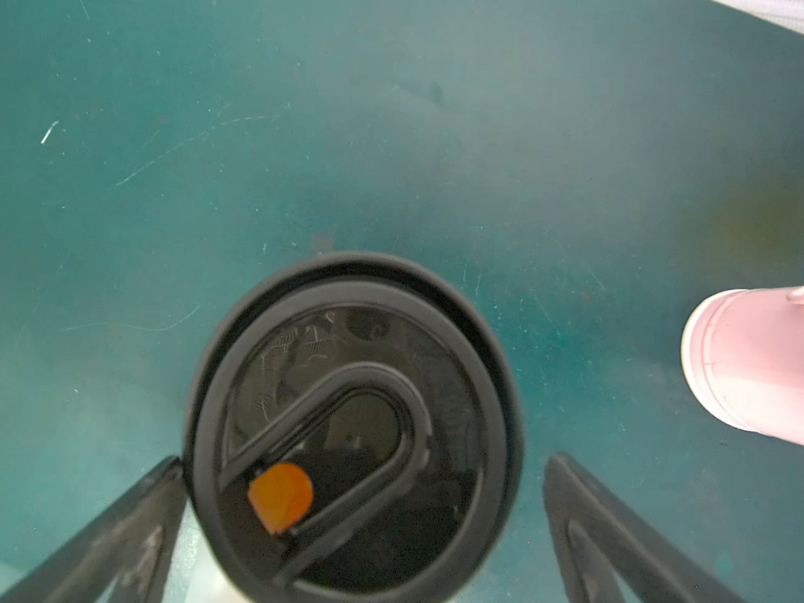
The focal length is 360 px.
The sideways correction needed to align the end effector with the pink mug seen at (x=784, y=371) is twenty-four centimetres to the right.
Depth-wise, along the approach, the pink mug seen at (x=784, y=371) lies in front of the fingers by ten centimetres.
